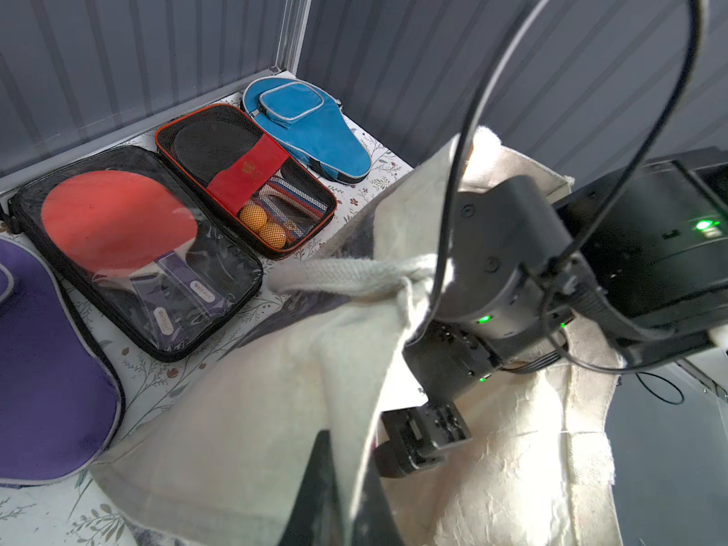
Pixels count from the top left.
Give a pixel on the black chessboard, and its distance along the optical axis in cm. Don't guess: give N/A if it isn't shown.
N/A

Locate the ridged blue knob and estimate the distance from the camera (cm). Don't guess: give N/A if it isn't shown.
N/A

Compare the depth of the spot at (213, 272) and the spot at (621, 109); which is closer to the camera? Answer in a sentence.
In the comparison between the spot at (213, 272) and the spot at (621, 109), the closer to the camera is the spot at (213, 272).

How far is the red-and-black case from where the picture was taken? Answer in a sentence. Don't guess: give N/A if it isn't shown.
The red-and-black case has a depth from the camera of 46 cm.

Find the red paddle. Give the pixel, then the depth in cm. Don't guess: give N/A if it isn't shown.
(128, 235), 35 cm

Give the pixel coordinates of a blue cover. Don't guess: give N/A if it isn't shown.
(304, 123)

